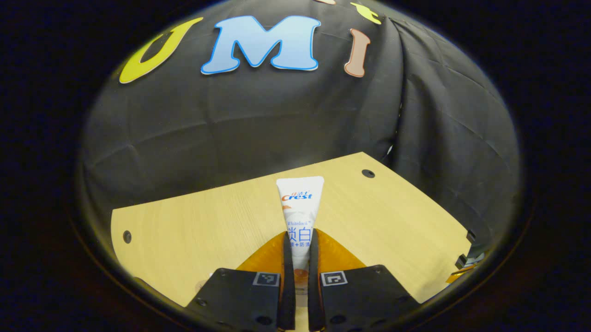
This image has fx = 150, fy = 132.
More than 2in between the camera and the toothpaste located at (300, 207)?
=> yes
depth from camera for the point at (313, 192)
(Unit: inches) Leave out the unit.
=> 4.9
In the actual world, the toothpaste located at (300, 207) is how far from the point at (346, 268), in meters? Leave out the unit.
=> 0.068
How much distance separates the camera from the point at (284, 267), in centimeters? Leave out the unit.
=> 7.4
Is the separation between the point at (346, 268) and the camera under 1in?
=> no
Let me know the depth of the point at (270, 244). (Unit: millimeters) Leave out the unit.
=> 108
